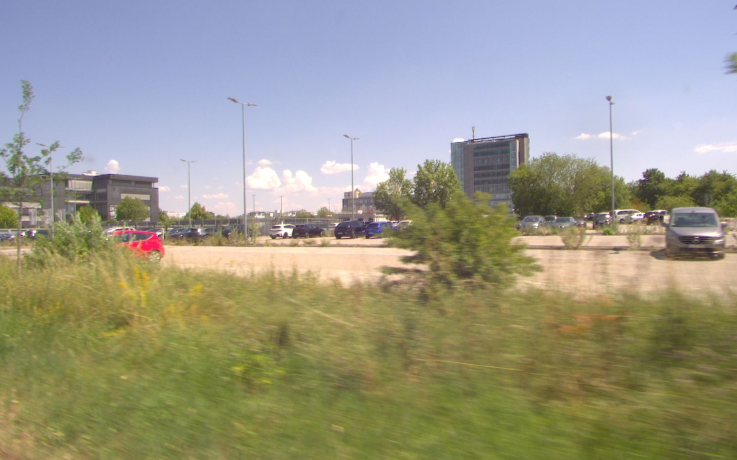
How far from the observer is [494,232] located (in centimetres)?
775

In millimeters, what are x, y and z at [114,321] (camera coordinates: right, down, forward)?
(-3345, 1163, 6423)

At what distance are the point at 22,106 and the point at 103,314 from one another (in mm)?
8324

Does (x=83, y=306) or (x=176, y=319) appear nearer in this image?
(x=176, y=319)

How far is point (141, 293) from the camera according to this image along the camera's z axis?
6788 mm

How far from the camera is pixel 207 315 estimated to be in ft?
20.2

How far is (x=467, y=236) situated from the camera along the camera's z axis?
8293 millimetres

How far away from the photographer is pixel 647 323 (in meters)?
5.37

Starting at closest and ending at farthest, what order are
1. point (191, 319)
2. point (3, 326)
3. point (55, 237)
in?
point (191, 319)
point (3, 326)
point (55, 237)

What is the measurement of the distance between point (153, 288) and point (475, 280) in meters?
4.78

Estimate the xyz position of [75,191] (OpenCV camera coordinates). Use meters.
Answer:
(-7.70, -0.98, 12.83)

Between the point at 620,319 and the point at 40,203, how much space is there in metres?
13.3

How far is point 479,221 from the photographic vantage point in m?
8.09

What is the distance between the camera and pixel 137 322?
645cm

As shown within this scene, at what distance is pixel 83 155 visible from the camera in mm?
12506

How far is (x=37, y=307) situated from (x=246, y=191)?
28.3 m

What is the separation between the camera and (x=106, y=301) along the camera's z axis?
6.45 m

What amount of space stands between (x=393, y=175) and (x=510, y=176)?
1674cm

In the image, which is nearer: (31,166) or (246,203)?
(31,166)

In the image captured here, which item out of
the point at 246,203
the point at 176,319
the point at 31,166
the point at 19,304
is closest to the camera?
the point at 176,319

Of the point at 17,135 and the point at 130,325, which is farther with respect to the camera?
the point at 17,135

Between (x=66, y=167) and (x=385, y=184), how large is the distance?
5399 centimetres

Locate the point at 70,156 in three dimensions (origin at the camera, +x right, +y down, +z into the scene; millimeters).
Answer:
(-7537, -1800, 12380)
